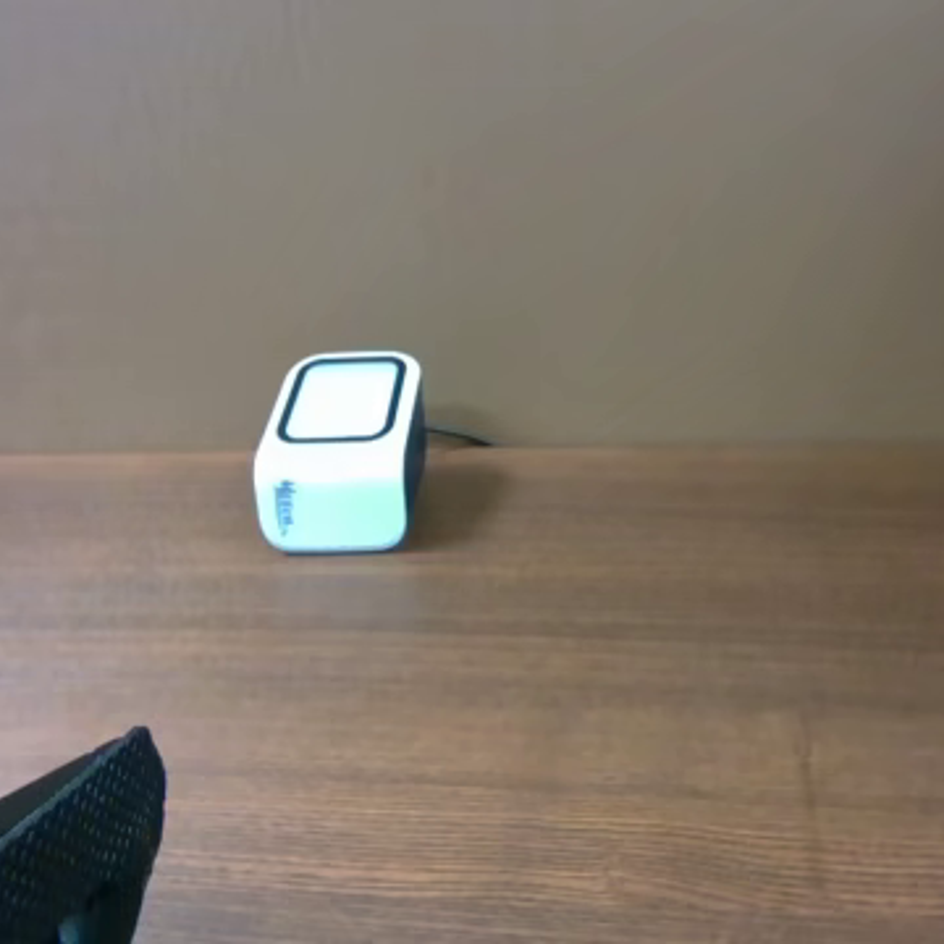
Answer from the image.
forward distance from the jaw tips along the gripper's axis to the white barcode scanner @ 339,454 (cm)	38.0
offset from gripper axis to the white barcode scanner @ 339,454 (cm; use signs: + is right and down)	-13.9, 12.6
